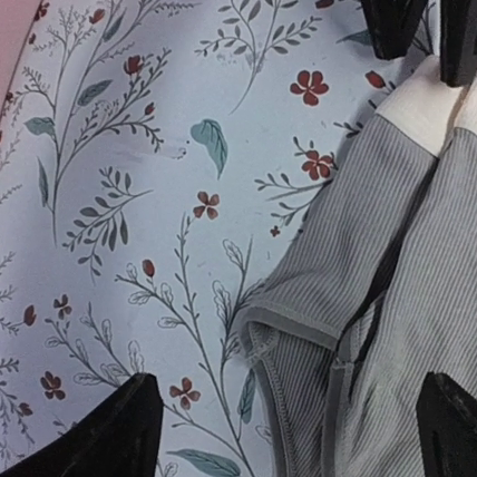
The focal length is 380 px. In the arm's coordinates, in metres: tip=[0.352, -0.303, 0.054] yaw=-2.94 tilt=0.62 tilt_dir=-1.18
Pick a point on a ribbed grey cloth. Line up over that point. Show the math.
Ribbed grey cloth: pixel (328, 273)
Spot straight below the gripper: (307, 354)
Error right in the image ≈ 0.009 m
Error up in the image ≈ 0.033 m
Image right, in the arm's axes = (cos(yaw), sin(yaw)) = (cos(-2.94), sin(-2.94)) = (-0.980, -0.200)
Image up, in the arm's axes = (-sin(yaw), cos(yaw)) = (0.200, -0.980)
Move = error right × image right + error up × image up = 0.009 × (-0.980, -0.200) + 0.033 × (0.200, -0.980) = (-0.002, -0.034) m
New position = tip + move = (0.352, -0.303) + (-0.002, -0.034) = (0.350, -0.337) m
Length of the move = √((-0.002)² + (-0.034)²) = 0.034 m
Lined up before the move (within 0.02 m)? 0.034 ≥ 0.02, so no
